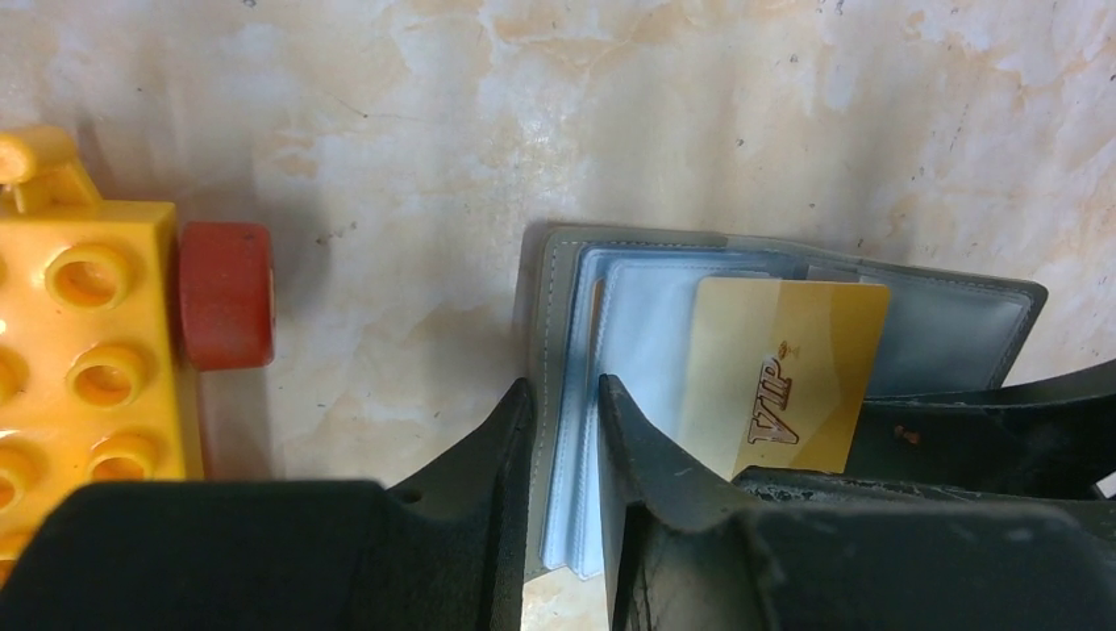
How long is the red wheel at (227, 303) in reality, in centimeters? Number only. 2.6
Straight-line distance, the gold credit card at (785, 334) to the red wheel at (227, 303), in centimeters? Number only. 13.4
Compare the depth of the gold credit card at (785, 334) and the red wheel at (227, 303); which is closer to the camera? red wheel
